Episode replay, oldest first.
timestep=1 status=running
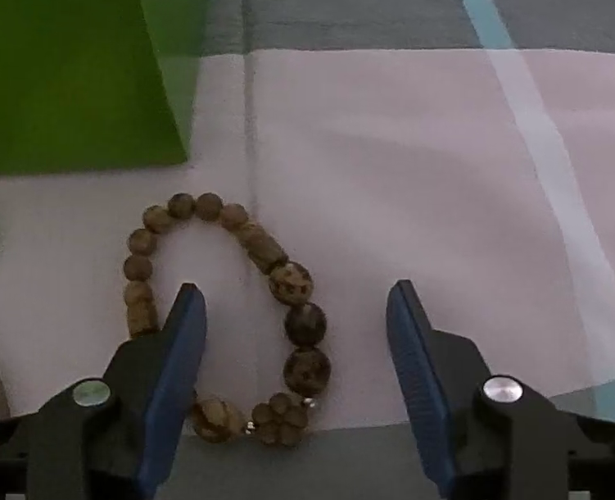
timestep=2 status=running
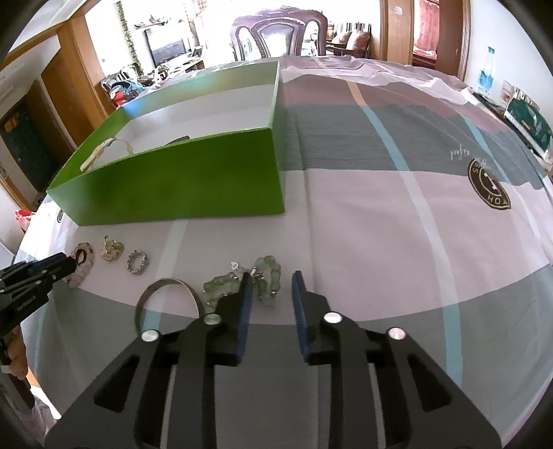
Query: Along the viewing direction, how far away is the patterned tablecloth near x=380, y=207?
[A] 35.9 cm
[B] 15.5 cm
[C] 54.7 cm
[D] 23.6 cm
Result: B
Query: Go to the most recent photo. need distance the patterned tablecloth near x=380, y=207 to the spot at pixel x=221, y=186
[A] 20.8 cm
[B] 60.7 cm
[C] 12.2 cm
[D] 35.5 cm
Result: C
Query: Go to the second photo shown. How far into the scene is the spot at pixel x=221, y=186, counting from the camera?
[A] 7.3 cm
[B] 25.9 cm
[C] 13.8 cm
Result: C
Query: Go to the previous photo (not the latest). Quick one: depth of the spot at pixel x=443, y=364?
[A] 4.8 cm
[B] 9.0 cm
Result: B
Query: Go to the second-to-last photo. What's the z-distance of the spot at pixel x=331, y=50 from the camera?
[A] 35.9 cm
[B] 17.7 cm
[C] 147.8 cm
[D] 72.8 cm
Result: B
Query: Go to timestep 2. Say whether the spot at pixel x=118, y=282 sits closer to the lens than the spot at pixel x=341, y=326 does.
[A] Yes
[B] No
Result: B
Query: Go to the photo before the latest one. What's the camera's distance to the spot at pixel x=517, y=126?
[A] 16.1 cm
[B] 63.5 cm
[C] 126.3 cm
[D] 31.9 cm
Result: A
